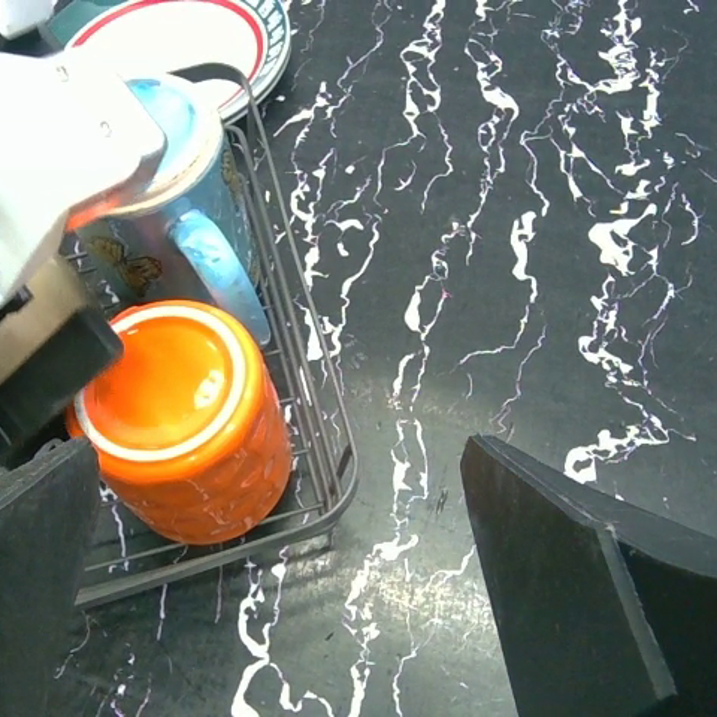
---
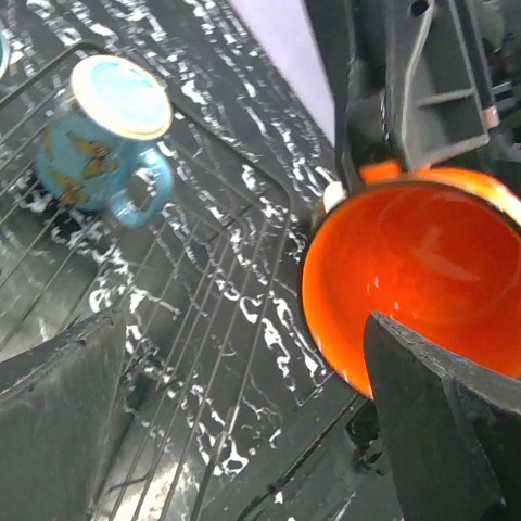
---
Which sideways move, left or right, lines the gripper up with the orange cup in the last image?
Right
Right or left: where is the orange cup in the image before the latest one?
Left
